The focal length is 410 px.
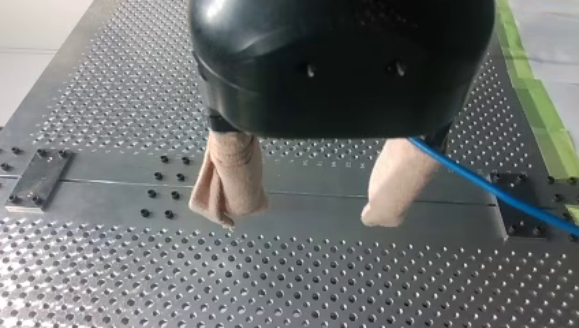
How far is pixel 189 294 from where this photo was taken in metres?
0.457

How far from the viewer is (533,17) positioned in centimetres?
82.2

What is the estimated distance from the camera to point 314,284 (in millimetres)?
465

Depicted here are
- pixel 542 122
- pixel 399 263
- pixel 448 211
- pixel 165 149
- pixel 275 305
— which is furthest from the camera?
pixel 542 122

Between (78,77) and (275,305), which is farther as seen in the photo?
(78,77)

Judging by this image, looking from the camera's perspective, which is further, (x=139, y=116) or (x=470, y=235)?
(x=139, y=116)

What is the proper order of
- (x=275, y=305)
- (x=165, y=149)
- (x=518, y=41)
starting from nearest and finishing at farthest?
(x=275, y=305)
(x=165, y=149)
(x=518, y=41)

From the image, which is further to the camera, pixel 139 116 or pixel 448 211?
pixel 139 116

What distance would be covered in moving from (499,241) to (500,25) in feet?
1.622

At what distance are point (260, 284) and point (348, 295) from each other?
0.325 feet

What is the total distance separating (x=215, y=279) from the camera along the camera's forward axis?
1.538 ft

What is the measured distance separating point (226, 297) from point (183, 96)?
0.349 metres

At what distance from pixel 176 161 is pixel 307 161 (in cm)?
18.2

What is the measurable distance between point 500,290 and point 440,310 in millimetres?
76

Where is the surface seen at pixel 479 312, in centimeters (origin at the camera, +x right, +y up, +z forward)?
(19.9, -14.5, 44.7)

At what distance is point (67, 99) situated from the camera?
2.155 feet

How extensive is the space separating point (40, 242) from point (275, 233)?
0.919 ft

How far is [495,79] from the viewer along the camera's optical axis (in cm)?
69.4

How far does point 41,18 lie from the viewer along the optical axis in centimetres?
82.0

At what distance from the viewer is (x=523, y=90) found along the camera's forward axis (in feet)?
2.219

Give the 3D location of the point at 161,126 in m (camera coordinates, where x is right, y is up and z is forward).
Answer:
(-0.198, 0.076, 0.622)

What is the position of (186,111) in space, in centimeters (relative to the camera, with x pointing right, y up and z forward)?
(-16.7, 10.1, 64.2)

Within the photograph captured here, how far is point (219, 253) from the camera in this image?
48.9 centimetres
